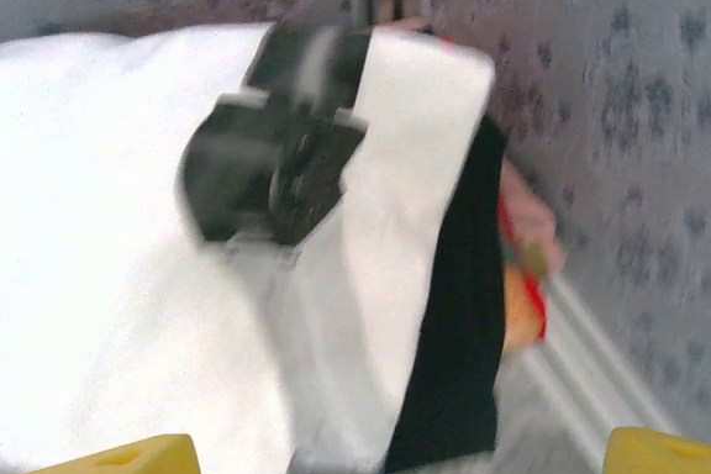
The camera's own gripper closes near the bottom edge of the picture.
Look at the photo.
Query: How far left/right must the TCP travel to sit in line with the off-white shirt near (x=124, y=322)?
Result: 10.0 cm to the left
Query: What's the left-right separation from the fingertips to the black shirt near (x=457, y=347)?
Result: 3.0 cm to the right
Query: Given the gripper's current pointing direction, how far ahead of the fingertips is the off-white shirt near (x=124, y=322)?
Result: 8.1 cm
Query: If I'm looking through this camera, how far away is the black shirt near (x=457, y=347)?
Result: 24.4 cm
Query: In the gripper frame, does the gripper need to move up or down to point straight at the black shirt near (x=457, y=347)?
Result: down
